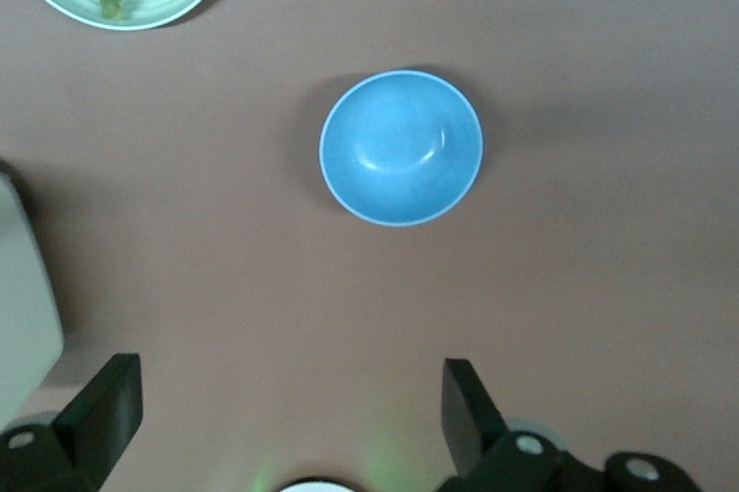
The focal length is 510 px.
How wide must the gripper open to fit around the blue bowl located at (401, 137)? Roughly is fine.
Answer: About 14 cm
